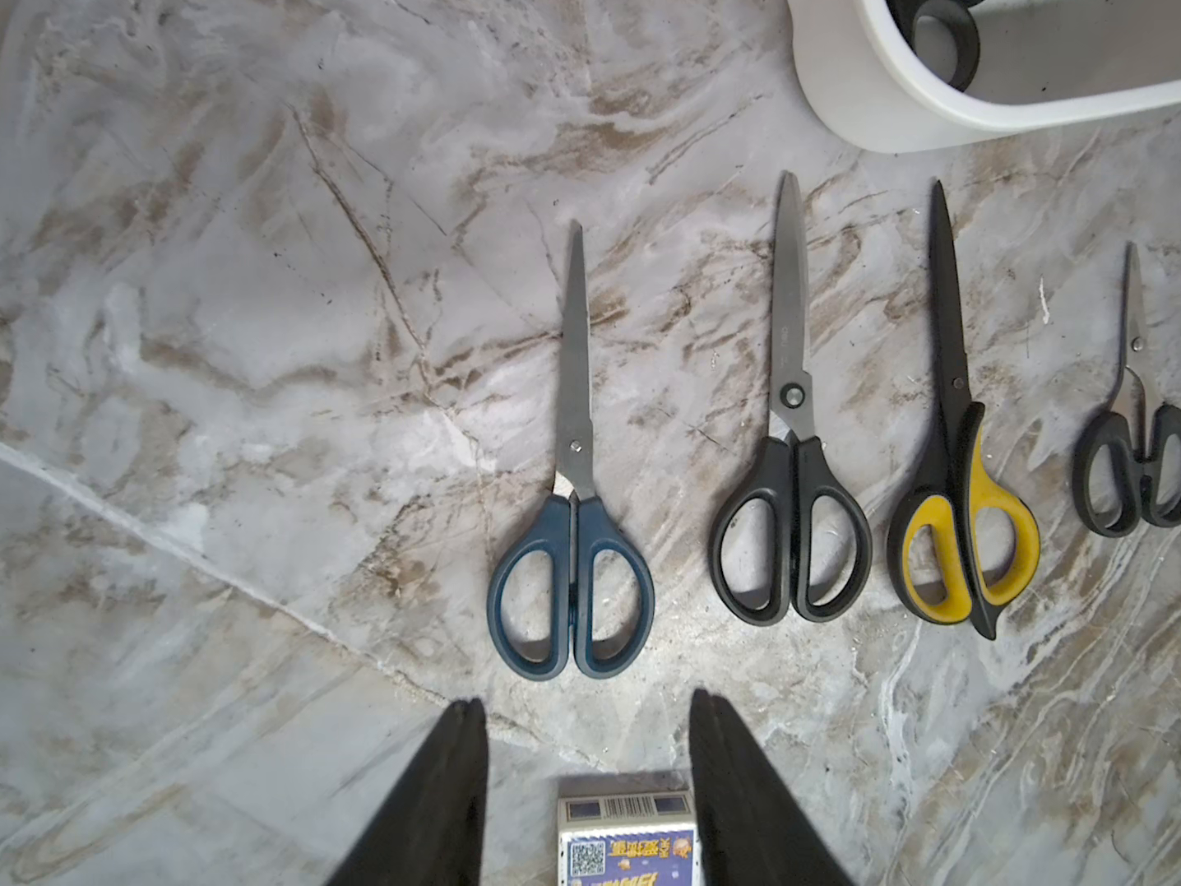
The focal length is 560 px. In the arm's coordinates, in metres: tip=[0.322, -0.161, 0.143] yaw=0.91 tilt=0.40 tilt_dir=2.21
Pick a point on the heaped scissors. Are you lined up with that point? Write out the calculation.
Heaped scissors: pixel (571, 531)
Spot straight below the gripper: (560, 519)
Gap right in the picture ≈ 0.004 m
Gap up in the picture ≈ -0.006 m
Picture right, in the arm's axes = (cos(yaw), sin(yaw)) = (cos(0.91), sin(0.91)) = (0.614, 0.790)
Picture up, in the arm's axes = (-sin(yaw), cos(yaw)) = (-0.790, 0.614)
Move = gap right × picture right + gap up × picture up = 0.004 × (0.614, 0.790) + (-0.006) × (-0.790, 0.614) = (0.007, -0.001) m
Target = tip + move = (0.322, -0.161) + (0.007, -0.001) = (0.329, -0.162) m
Length of the move = √(0.007² + (-0.001)²) = 0.007 m
Lined up (within 0.02 m)? 0.007 < 0.02, so yes
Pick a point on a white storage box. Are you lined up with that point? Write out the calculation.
White storage box: pixel (1157, 16)
Spot straight below the gripper: (560, 519)
Gap right in the picture ≈ 0.239 m
Gap up in the picture ≈ 0.183 m
Picture right, in the arm's axes = (cos(yaw), sin(yaw)) = (cos(0.91), sin(0.91)) = (0.614, 0.790)
Picture up, in the arm's axes = (-sin(yaw), cos(yaw)) = (-0.790, 0.614)
Move = gap right × picture right + gap up × picture up = 0.239 × (0.614, 0.790) + 0.183 × (-0.790, 0.614) = (0.002, 0.301) m
Target = tip + move = (0.322, -0.161) + (0.002, 0.301) = (0.324, 0.140) m
Length of the move = √(0.002² + 0.301²) = 0.301 m
Lined up (within 0.02 m)? 0.301 ≥ 0.02, so no
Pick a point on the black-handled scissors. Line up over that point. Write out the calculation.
Black-handled scissors: pixel (1163, 421)
Spot straight below the gripper: (560, 519)
Gap right in the picture ≈ 0.258 m
Gap up in the picture ≈ 0.031 m
Picture right, in the arm's axes = (cos(yaw), sin(yaw)) = (cos(0.91), sin(0.91)) = (0.614, 0.790)
Picture up, in the arm's axes = (-sin(yaw), cos(yaw)) = (-0.790, 0.614)
Move = gap right × picture right + gap up × picture up = 0.258 × (0.614, 0.790) + 0.031 × (-0.790, 0.614) = (0.134, 0.223) m
Target = tip + move = (0.322, -0.161) + (0.134, 0.223) = (0.456, 0.062) m
Length of the move = √(0.134² + 0.223²) = 0.260 m
Already lined up (within 0.02 m)? 0.260 ≥ 0.02, so no
